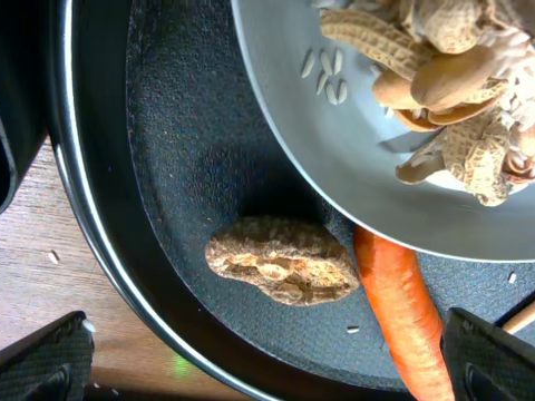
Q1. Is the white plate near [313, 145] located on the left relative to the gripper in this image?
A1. No

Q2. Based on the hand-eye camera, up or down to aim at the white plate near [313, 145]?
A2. Up

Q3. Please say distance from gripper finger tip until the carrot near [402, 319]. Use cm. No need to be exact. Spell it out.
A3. Seven centimetres

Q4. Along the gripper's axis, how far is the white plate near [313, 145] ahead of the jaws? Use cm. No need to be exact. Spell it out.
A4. Four centimetres

